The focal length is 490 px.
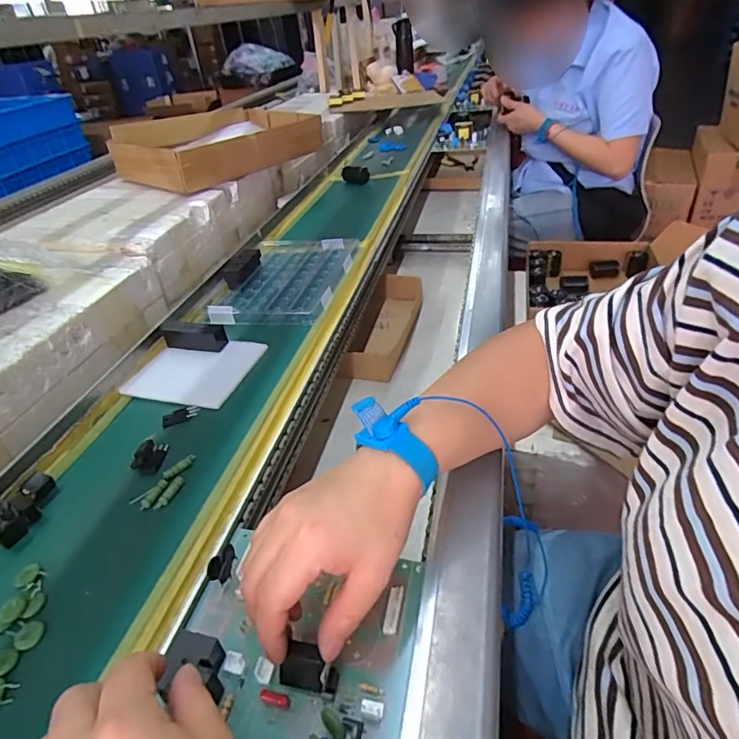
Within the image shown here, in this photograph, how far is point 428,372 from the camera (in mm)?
666

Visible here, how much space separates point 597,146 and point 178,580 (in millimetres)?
1196

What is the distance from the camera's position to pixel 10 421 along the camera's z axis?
495 millimetres

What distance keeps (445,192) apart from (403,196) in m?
0.339

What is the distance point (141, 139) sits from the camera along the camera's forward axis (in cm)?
96.5

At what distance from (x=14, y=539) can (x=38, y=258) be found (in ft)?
1.322

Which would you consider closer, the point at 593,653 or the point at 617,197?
the point at 593,653

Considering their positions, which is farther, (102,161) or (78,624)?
(102,161)

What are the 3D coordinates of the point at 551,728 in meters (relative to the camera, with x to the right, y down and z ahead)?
(0.158, 0.312, 0.456)

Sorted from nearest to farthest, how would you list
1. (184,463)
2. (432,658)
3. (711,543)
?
(711,543) < (432,658) < (184,463)

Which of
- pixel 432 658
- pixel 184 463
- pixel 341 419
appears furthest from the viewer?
pixel 341 419

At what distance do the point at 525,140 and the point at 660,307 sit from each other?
1105 millimetres

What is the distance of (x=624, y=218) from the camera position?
3.903 feet

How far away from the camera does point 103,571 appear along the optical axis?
14.04 inches

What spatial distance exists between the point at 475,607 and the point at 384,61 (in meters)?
1.860

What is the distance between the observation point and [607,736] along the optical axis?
1.063 feet

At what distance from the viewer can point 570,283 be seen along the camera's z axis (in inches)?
39.90

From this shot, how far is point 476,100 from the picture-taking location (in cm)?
154.8

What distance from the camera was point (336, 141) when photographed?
1.366 meters

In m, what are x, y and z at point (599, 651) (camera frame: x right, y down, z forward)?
(0.157, 0.193, 0.358)

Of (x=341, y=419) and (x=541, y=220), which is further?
(x=541, y=220)

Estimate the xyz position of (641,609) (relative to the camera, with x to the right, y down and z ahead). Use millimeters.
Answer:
(135, 119, 260)

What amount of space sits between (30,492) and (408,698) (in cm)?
33.9
